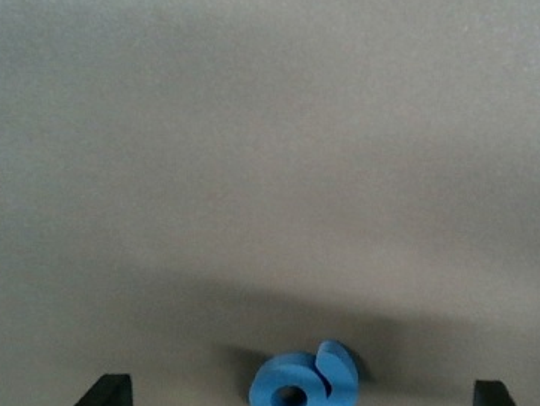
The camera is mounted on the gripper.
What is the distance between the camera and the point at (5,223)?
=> About 18.5 centimeters from the camera.
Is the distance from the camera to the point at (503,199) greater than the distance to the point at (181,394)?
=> No.
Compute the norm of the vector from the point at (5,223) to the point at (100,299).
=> roughly 3.6 centimeters
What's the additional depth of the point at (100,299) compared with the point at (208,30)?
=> I'd say 2.7 centimeters.
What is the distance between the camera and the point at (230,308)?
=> Somewhere near 17.9 centimeters.
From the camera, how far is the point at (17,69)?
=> The point at (17,69) sits about 17.1 centimeters away.
